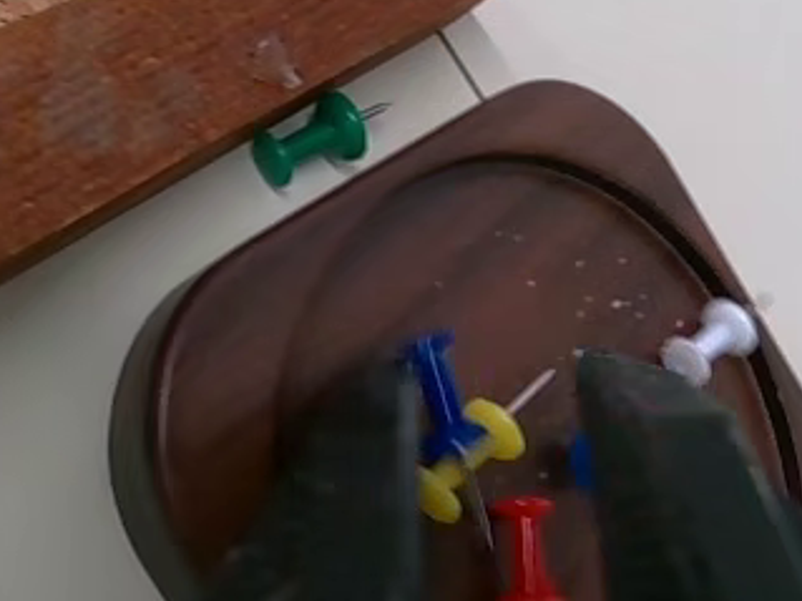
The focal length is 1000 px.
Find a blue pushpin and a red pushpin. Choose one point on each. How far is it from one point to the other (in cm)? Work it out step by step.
Blue pushpin: pixel (451, 433), depth ~ 10.8 cm
Red pushpin: pixel (529, 597), depth ~ 11.4 cm
Offset in the image plane ~ 2.2 cm
Depth offset = 11.4 - 10.8 = 0.6 cm
Total distance = sqrt(offset in the image plane**2 + depth offset**2) = sqrt(2.2**2 + 0.6**2) = 2.3 cm
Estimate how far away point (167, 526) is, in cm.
8.7
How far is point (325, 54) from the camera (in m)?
0.122
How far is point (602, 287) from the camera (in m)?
0.138
